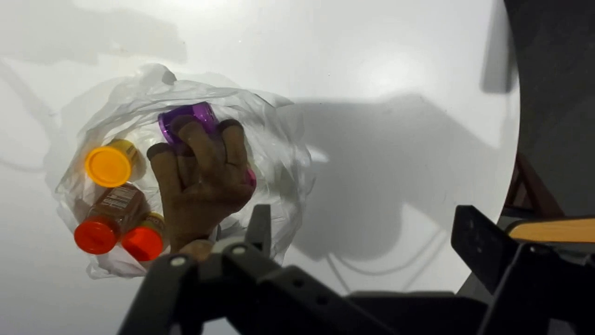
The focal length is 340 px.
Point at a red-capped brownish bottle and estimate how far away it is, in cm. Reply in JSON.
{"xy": [119, 205], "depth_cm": 41.6}
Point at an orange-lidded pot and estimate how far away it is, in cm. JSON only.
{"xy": [108, 166], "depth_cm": 40.8}
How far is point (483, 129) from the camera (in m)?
0.509
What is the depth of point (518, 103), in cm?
49.8
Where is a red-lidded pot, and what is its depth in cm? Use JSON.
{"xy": [142, 243], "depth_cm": 44.8}
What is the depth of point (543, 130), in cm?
136.8
